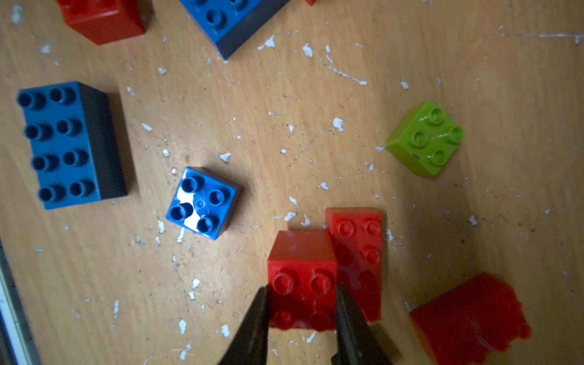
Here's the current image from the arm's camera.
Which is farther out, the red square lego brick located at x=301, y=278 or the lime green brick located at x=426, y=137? the lime green brick
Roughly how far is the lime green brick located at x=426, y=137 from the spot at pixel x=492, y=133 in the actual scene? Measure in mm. 68 millimeters
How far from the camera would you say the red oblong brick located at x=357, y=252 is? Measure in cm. 12.1 centimeters
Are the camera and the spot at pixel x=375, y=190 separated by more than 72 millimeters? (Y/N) Y
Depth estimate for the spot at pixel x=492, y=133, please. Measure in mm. 142 millimeters
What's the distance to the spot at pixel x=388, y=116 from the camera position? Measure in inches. 5.5 inches
